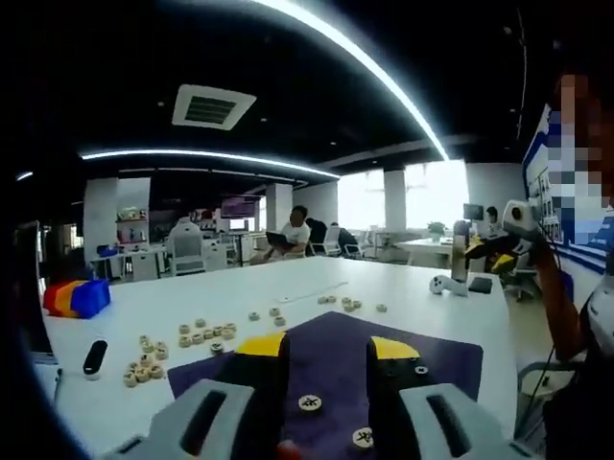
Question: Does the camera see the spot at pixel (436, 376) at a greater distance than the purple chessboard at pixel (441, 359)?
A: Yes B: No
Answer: B

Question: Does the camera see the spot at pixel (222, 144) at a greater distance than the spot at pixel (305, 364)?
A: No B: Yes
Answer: B

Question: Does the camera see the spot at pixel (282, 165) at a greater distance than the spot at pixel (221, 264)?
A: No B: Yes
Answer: B

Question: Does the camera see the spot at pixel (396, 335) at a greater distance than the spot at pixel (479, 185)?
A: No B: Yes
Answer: A

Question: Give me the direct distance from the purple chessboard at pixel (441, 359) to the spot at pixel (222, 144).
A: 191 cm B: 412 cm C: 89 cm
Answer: B

